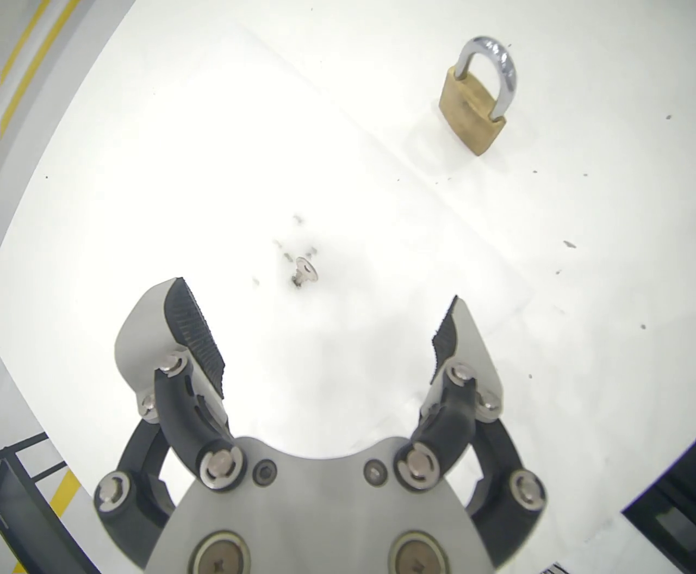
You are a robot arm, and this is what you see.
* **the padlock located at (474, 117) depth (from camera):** 14.4 cm
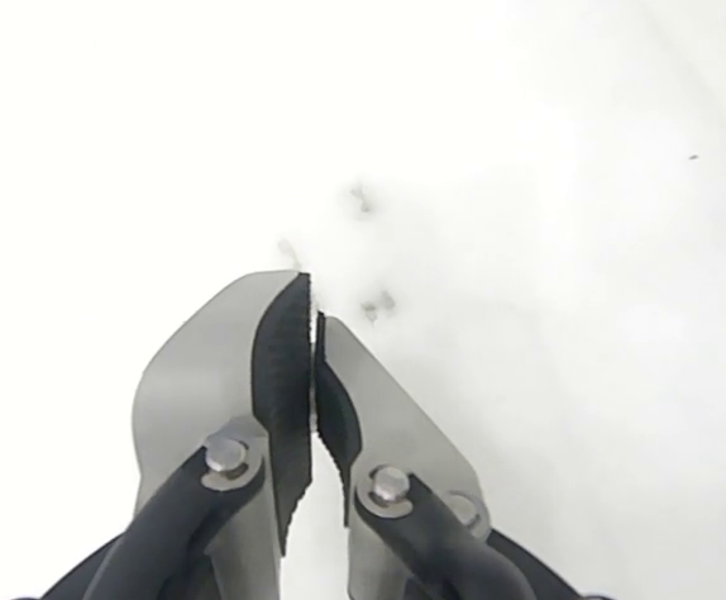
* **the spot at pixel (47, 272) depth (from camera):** 19.5 cm
